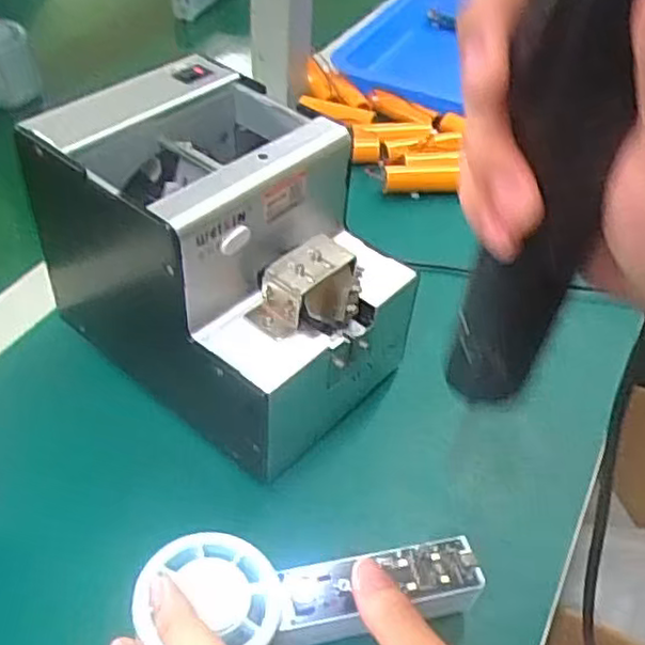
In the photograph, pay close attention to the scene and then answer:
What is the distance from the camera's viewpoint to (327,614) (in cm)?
31.0

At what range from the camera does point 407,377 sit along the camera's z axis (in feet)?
1.530

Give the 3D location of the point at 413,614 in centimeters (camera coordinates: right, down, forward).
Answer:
(3.7, 11.7, 29.4)

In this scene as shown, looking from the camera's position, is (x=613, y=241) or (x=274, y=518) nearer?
(x=613, y=241)

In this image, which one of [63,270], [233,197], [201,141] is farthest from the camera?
[63,270]

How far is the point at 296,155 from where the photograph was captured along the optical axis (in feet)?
1.225

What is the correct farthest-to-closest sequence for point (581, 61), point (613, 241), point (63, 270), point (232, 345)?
1. point (63, 270)
2. point (232, 345)
3. point (613, 241)
4. point (581, 61)

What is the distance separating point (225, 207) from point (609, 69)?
190mm

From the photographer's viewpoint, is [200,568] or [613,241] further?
[200,568]

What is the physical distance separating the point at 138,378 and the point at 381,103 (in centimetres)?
36.9

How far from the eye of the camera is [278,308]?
367 millimetres

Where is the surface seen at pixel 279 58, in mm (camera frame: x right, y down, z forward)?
(-39, -240, 663)

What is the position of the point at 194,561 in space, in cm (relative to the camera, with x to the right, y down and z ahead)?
(-5.2, 9.8, 30.0)

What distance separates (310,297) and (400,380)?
0.120 meters

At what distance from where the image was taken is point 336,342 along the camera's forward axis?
1.224ft

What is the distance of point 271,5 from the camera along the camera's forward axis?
635mm

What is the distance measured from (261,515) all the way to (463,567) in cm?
10.6

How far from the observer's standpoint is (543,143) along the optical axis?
0.681 feet

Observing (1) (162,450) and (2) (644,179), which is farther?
(1) (162,450)

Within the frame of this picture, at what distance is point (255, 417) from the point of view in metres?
0.360

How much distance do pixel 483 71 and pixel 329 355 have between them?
20.2 cm

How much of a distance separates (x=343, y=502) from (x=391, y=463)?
4.3 cm

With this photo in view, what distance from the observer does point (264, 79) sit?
0.672 meters
